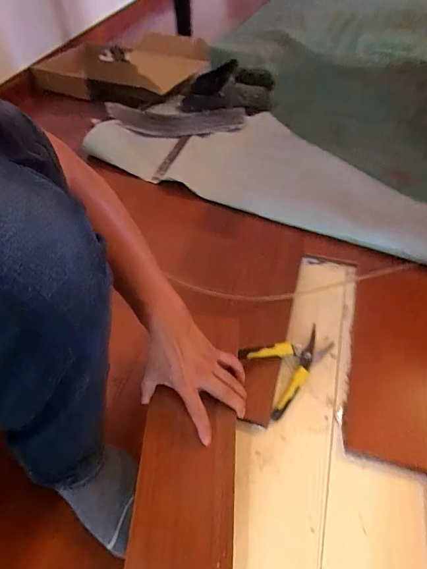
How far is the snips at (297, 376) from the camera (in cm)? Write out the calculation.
Edges: (242, 361), (315, 324)
Real size ≈ 14.6 cm
Apparent size = √((315 - 242)² + (361 - 324)²) = 82 px
Focal length ≈ 370 px
Distance = focal length · real size / apparent size = 370 · 14.6 / 82 = 65.9 cm
